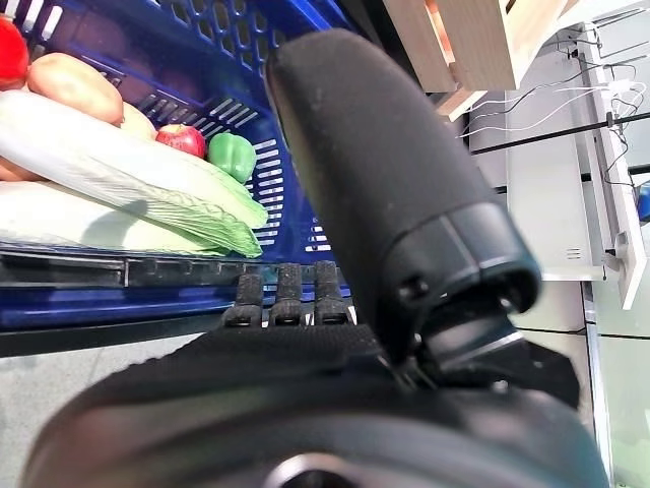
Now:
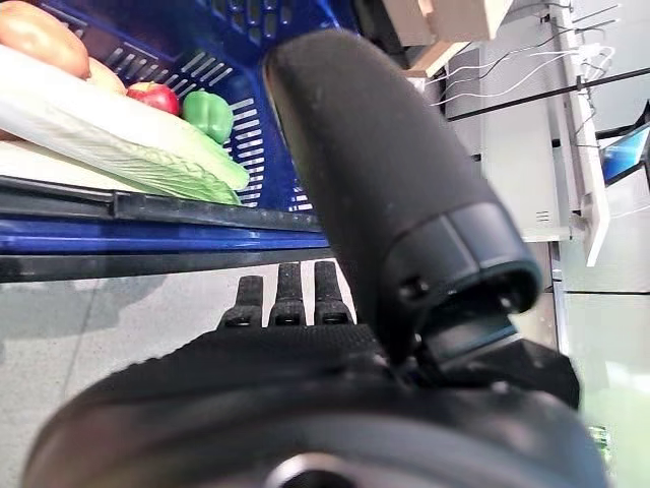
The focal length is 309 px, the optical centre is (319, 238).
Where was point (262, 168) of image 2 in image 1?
[281, 206]
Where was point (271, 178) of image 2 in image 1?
[289, 215]
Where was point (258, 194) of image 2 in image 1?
[276, 232]
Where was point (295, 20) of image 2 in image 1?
hidden
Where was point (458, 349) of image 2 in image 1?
on the gripper
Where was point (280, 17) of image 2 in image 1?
hidden
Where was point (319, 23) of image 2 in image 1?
hidden
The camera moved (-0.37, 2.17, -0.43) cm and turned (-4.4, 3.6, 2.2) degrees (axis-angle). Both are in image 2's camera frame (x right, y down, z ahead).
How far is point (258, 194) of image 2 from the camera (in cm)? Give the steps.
Same point in image 1: (276, 232)
Lens distortion: small
Without the rotation = (276, 232) rotated by (4.4, -3.6, -2.2) degrees = (255, 210)
Parallax in y = 210 - 194 = 16 px
Pixels from centre = 210 - 238 = -28 px
Depth = (focal length * move down - pixels from centre * move ahead) / parallax = (309 * 2.17 - (-28) * (-0.43)) / 16 = (670.53 - 12.04) / 16 = 658.49 / 16 = 41.2 cm
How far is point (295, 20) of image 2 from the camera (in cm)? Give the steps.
Same point in image 1: hidden, so can't triangulate
Depth by eye ~ 34.0 cm
